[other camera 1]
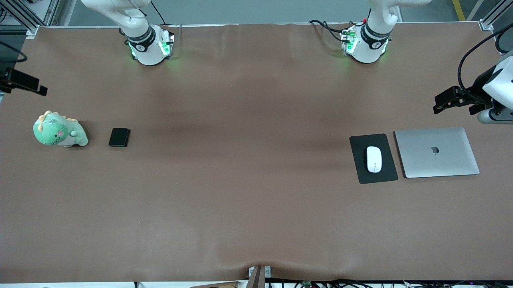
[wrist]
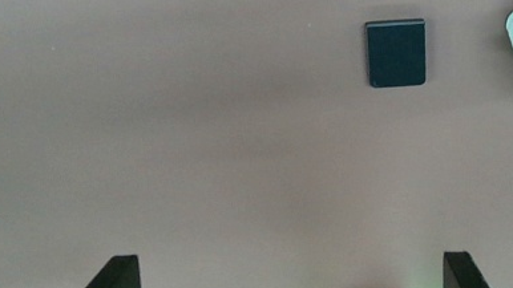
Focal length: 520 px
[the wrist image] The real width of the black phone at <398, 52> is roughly 7.4 centimeters.
